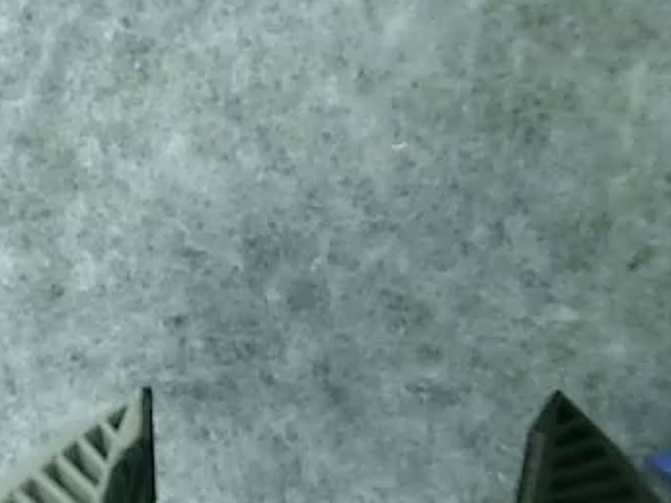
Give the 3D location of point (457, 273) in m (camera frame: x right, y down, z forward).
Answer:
(0.019, 0.004, 0.139)

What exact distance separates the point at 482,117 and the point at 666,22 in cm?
3.0

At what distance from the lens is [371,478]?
0.460ft

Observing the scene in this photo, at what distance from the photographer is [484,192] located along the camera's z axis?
5.46 inches

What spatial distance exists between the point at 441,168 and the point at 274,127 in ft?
0.09

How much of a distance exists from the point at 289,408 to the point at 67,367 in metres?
0.04

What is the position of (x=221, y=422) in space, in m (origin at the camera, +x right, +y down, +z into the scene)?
(-0.018, 0.027, 0.137)

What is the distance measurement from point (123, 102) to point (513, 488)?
86 mm

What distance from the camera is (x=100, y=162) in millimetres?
132

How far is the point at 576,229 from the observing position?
14.0 centimetres

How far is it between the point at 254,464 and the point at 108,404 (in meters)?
0.03

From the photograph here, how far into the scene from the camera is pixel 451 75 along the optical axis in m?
0.14

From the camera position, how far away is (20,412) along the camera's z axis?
135 millimetres

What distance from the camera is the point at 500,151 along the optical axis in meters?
0.14

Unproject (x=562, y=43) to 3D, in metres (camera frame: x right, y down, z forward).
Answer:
(0.034, -0.031, 0.139)

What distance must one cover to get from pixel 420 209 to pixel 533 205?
0.02 m

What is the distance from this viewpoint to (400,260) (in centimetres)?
13.8

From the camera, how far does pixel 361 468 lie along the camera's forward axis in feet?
0.46
